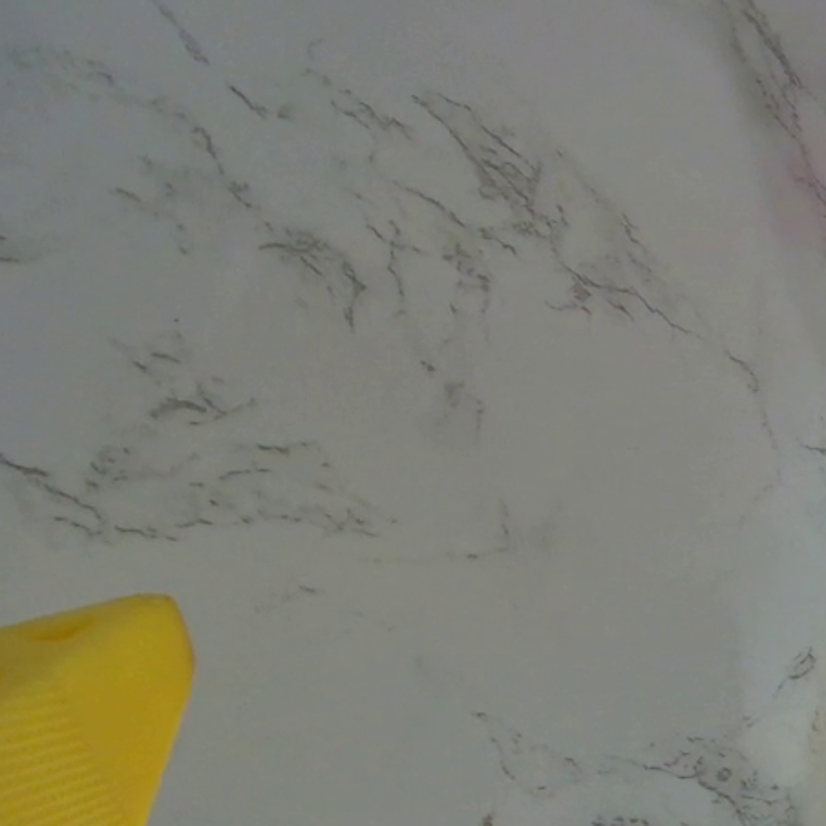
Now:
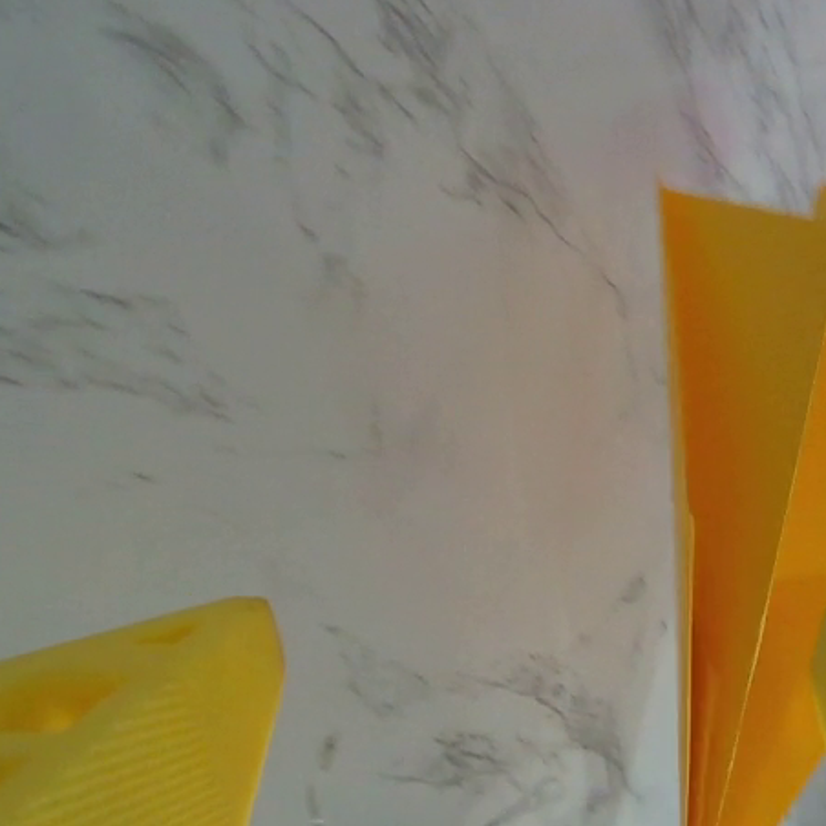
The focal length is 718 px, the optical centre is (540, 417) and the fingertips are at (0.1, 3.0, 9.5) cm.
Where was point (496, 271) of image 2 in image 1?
[610, 368]
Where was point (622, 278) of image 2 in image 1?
[748, 353]
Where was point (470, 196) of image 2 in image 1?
[577, 306]
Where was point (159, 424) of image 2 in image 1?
[317, 545]
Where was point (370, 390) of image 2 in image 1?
[497, 494]
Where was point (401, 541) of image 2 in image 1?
[541, 630]
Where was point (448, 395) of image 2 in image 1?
[575, 489]
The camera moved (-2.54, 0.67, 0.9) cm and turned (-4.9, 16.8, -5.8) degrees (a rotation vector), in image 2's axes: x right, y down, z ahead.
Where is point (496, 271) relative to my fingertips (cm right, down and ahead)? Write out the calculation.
Same point in image 1: (610, 368)
Lens distortion: small
Without the rotation = (610, 368) rotated by (4.9, -16.8, 5.8) degrees = (405, 301)
Disparity in x = 405 - 496 = -91 px
Pixels from centre = 405 - 540 = -135 px
Depth = (focal length * move right - pixels from centre * move ahead) / disparity = (718 * (-2.54) - (-135) * 0.9) / (-91) = (-1823.72 - (-121.5)) / (-91) = -1702.22 / (-91) = 18.7 cm
Right of the camera = (x - centre x) * depth / focal length = (496 - 540) * 18.7 / 718 = -1.1 cm
Down from the camera = (y - centre y) * depth / focal length = (271 - 417) * 18.7 / 718 = -3.8 cm
Offset = (right, down, depth) - fingertips = (-1.1, -3.8, 18.7) - (0.1, 3.0, 9.5) = (-1.2, -6.8, 9.2) cm
Between the fingers? no
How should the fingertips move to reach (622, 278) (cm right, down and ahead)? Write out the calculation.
Same point in image 1: (748, 353)
Lens distortion: small
Without the rotation = (748, 353) rotated by (4.9, -16.8, 5.8) degrees = (541, 304)
Disparity in x = 541 - 622 = -81 px
Pixels from centre = 541 - 540 = 1 px
Depth = (focal length * move right - pixels from centre * move ahead) / disparity = (718 * (-2.54) - 1 * 0.9) / (-81) = (-1823.72 - 0.9) / (-81) = -1824.62 / (-81) = 22.5 cm
Right of the camera = (x - centre x) * depth / focal length = (622 - 540) * 22.5 / 718 = 2.6 cm
Down from the camera = (y - centre y) * depth / focal length = (278 - 417) * 22.5 / 718 = -4.4 cm
Offset = (right, down, depth) - fingertips = (2.6, -4.4, 22.5) - (0.1, 3.0, 9.5) = (2.5, -7.4, 13.0) cm
Between the fingers? no
